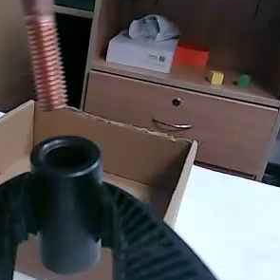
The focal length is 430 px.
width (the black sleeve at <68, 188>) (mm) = 20
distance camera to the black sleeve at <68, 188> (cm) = 12
